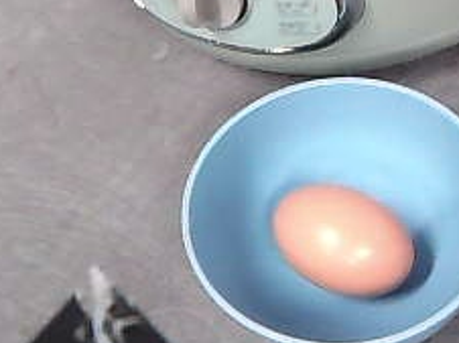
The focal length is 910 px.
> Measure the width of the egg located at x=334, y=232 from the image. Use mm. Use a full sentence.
The real width of the egg located at x=334, y=232 is roughly 41 millimetres.
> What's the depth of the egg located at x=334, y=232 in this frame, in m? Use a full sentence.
Looking through the camera, the egg located at x=334, y=232 is about 0.368 metres away.
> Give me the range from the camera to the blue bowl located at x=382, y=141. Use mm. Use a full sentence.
Seen from the camera, the blue bowl located at x=382, y=141 lies at a depth of 396 millimetres.
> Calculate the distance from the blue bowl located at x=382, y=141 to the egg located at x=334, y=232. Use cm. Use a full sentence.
As the crow flies, the blue bowl located at x=382, y=141 to the egg located at x=334, y=232 is 5.4 centimetres.
